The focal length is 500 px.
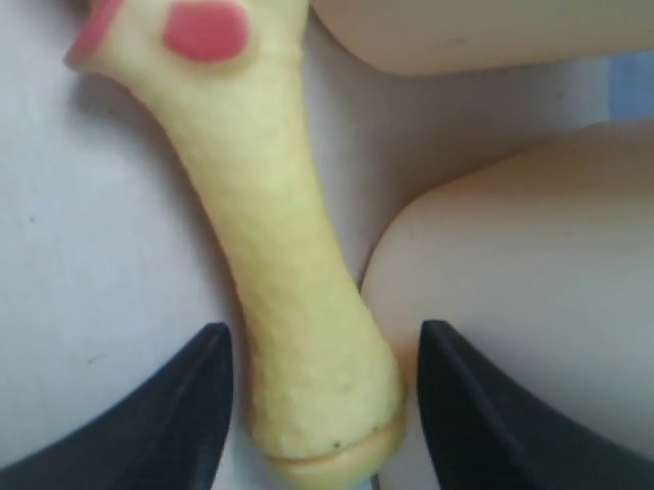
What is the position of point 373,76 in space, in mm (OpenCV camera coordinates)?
(15, -47, 162)

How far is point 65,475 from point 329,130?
0.366 ft

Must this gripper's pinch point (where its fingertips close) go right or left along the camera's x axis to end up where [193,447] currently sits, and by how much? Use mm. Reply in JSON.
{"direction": "left", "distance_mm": 23}

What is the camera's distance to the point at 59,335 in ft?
0.337

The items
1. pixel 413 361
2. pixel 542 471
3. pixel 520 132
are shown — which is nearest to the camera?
pixel 542 471

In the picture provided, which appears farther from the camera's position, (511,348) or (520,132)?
(520,132)

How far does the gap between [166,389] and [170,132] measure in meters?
0.048

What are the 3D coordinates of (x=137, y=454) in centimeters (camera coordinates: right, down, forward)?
(-2.5, 3.1, 6.7)

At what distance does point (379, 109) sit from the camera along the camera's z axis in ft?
0.544

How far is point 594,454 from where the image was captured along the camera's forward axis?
0.066 m

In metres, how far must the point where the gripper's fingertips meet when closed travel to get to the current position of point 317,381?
0.013

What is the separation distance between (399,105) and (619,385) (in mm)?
106

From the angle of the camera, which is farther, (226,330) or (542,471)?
(226,330)

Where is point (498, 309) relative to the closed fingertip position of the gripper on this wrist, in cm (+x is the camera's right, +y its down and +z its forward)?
(4.3, -1.0, 0.6)

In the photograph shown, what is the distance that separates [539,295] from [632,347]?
0.072 ft

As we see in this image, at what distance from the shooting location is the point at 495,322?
126 millimetres

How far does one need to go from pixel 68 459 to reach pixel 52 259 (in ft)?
0.155

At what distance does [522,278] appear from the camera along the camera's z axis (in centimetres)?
12.5

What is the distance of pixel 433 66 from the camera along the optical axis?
141 millimetres

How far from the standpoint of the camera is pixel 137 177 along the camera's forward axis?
0.112m

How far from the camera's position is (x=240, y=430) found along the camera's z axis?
13.0 centimetres

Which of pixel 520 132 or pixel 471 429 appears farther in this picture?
pixel 520 132

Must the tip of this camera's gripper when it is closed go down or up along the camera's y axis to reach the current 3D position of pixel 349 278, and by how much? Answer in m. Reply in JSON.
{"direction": "up", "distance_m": 0.019}

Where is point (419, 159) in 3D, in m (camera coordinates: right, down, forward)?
(0.034, -0.023, 0.181)

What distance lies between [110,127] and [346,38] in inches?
2.78

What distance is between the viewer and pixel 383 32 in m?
0.133

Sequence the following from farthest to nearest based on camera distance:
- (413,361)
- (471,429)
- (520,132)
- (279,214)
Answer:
(520,132) > (413,361) > (279,214) > (471,429)
